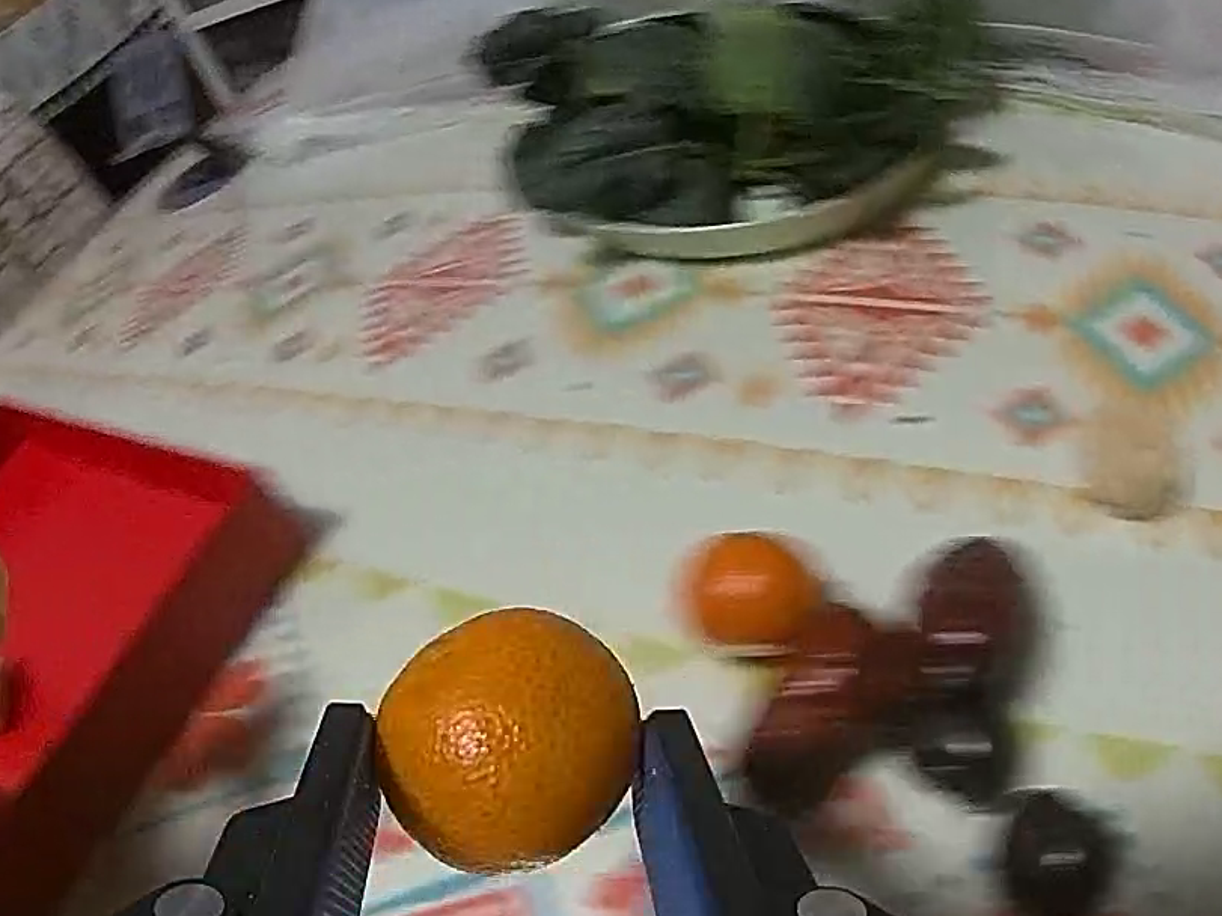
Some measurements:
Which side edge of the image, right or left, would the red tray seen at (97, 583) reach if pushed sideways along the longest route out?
right

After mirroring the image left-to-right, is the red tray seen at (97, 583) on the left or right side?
right

